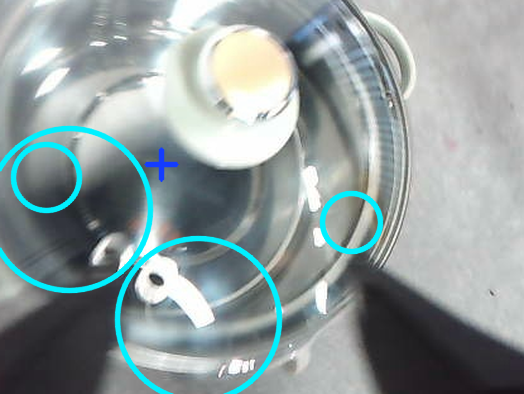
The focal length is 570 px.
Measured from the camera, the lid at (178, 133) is 269 millimeters away.
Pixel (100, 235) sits 361 millimeters from the camera.
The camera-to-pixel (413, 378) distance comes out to 99 millimeters.
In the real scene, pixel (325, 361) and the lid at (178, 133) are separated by 245 millimeters, point to point.
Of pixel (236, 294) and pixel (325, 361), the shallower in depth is pixel (236, 294).
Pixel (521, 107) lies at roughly 579 millimeters from the camera.
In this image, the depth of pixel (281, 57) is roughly 262 millimeters.
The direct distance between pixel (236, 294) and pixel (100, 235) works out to 94 millimeters.
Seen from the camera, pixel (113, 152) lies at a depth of 376 millimeters.
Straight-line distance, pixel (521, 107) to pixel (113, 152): 415 millimeters.
